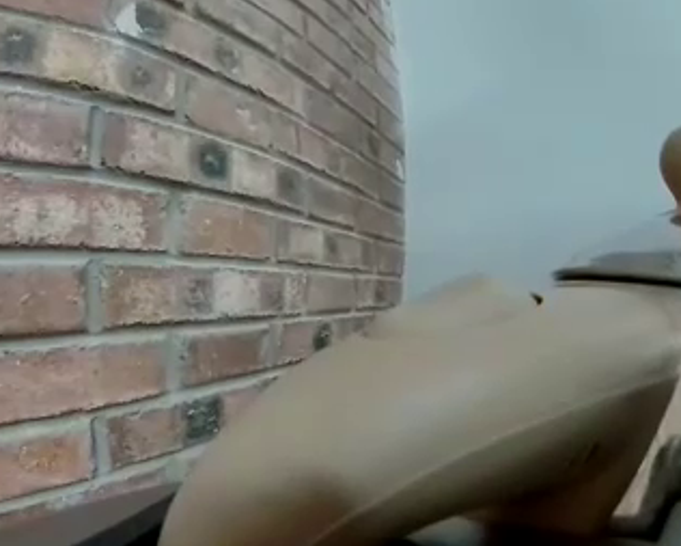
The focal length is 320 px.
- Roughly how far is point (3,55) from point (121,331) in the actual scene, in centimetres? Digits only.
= 21.3
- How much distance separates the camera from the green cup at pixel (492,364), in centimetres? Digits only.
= Green cup not visible
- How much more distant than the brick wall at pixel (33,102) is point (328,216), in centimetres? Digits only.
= 28.4
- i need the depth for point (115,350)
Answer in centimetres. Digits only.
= 18.9
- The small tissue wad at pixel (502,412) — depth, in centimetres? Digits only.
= No small tissue wad in this image
